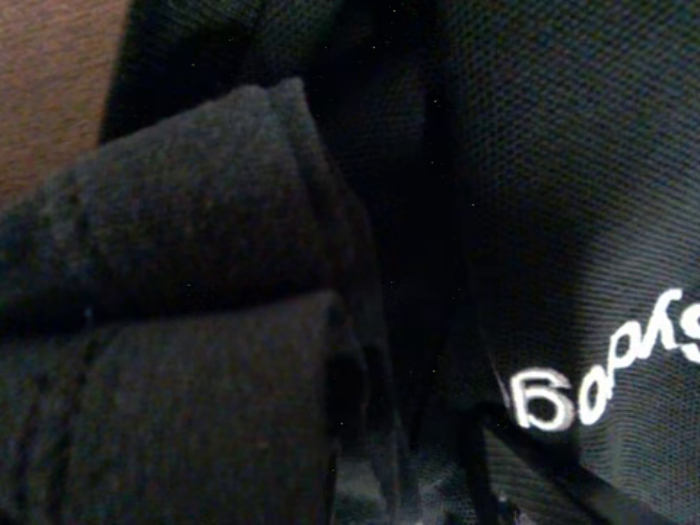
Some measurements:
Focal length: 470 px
how far away is the point at (503, 180) from the point at (244, 280)
A) 4.0 cm B) 6.3 cm
=> A
how far away is the point at (236, 248) from the point at (691, 139)
A) 4.6 cm B) 6.5 cm
=> B
how far away is the point at (582, 387) from the point at (691, 194)
(Unit: cm)
=> 3.4 cm
What's the z-distance of the point at (493, 83) from the camera?
A) 6.7 cm B) 1.4 cm C) 0.6 cm D) 3.0 cm
=> A
Depth to the point at (244, 280), please.
A) 6.2 cm B) 11.9 cm
=> A
how about the point at (582, 387), is it farther than 20 cm from the camera
A) No B) Yes
=> A
The point at (691, 139) is how far from the camera?
A) 7.0 cm B) 3.5 cm
=> A
